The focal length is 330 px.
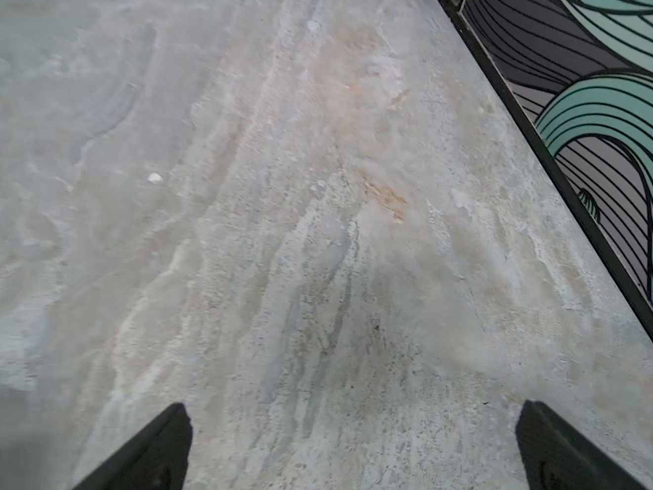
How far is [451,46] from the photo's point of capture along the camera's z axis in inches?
13.38

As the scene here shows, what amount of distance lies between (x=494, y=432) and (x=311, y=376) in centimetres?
11.0

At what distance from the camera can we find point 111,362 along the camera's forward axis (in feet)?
0.664

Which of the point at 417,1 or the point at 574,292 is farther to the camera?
the point at 417,1

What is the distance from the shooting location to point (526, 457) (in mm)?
88

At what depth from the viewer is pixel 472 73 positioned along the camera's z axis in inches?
12.69

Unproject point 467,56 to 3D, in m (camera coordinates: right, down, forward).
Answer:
(0.150, -0.187, 0.334)

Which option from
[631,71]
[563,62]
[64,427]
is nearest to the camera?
[64,427]

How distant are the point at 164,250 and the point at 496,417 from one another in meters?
0.230

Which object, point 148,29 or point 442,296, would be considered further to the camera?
point 148,29

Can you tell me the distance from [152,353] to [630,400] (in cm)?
29.2

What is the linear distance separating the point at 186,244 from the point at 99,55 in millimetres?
206

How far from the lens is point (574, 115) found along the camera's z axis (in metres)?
0.311

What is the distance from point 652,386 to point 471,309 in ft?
0.397

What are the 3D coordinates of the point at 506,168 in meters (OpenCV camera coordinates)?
(0.155, -0.062, 0.273)

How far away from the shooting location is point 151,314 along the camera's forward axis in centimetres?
21.4

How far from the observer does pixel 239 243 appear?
0.773ft

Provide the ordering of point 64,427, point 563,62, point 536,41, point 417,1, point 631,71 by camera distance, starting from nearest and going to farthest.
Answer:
point 64,427
point 631,71
point 563,62
point 536,41
point 417,1

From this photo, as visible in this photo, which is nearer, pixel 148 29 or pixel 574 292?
pixel 574 292

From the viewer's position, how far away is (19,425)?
18.9 cm

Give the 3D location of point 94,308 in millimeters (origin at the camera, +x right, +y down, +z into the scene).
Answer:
(-139, 35, 215)

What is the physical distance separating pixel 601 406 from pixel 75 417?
30.1 cm

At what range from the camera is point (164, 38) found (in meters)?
0.325
